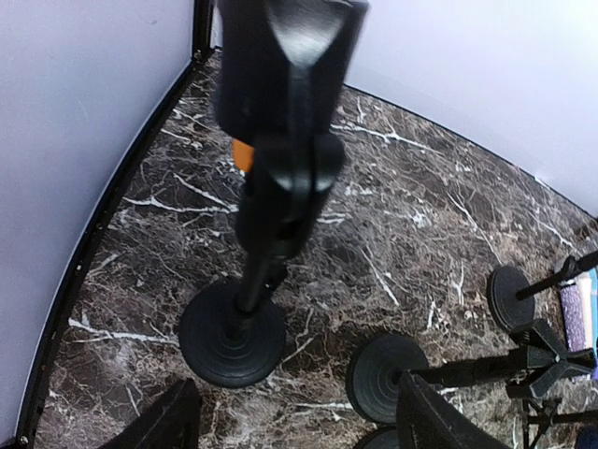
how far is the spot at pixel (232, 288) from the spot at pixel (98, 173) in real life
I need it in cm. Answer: 23.3 cm
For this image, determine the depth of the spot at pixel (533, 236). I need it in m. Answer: 0.516 m
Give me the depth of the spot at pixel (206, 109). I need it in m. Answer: 0.449 m
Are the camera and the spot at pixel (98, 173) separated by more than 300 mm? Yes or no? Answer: Yes
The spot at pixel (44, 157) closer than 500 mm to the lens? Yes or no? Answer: Yes
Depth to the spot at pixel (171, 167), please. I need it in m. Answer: 0.392 m
